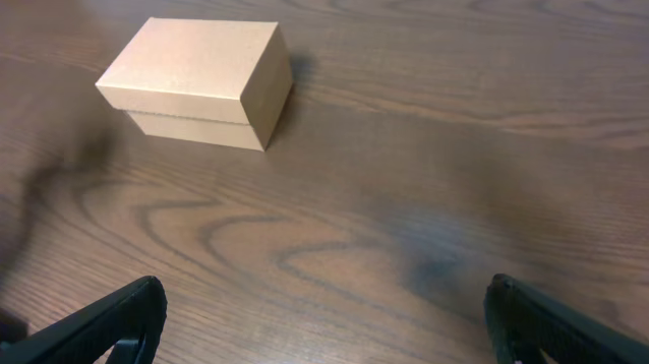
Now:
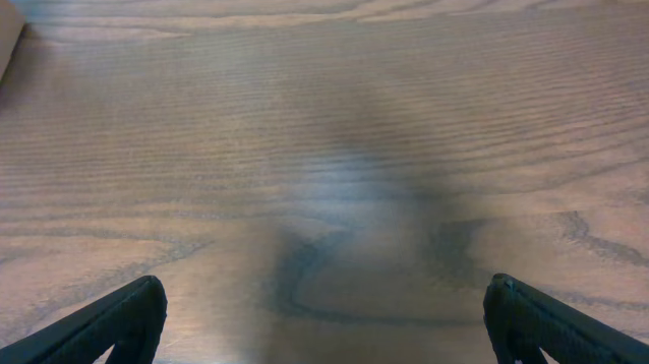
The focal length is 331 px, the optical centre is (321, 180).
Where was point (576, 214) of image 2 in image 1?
[612, 302]
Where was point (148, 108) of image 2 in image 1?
[355, 156]
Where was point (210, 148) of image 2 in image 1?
[387, 191]
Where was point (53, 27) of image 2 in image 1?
[306, 89]
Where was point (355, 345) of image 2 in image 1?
[446, 322]
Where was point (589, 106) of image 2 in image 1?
out of view
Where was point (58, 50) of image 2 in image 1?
[309, 105]
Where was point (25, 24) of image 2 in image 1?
[293, 84]
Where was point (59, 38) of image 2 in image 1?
[309, 97]
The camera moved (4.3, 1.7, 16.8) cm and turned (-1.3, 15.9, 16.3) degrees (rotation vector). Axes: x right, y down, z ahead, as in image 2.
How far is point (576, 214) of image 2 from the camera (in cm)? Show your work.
Match in image 1: (612, 302)
Lens distortion: small
Corrected for the turn = (612, 302) rotated by (1.3, -15.9, -16.3) degrees = (494, 214)
Disparity in x = 494 - 576 = -82 px
Pixels from centre = 494 - 321 = 173 px
Depth = (focal length * move right - pixels from centre * move ahead) / disparity = (331 * 4.3 - 173 * 16.8) / (-82) = (1423.3 - 2906.4) / (-82) = -1483.1 / (-82) = 18.1 cm
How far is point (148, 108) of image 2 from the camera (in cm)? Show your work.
Match in image 1: (355, 156)
Lens distortion: small
Corrected for the turn = (355, 156) rotated by (1.3, -15.9, -16.3) degrees = (254, 153)
Disparity in x = 254 - 148 = 106 px
Pixels from centre = 254 - 321 = -67 px
Depth = (focal length * move right - pixels from centre * move ahead) / disparity = (331 * 4.3 - (-67) * 16.8) / 106 = (1423.3 - (-1125.6)) / 106 = 2548.9 / 106 = 24.0 cm
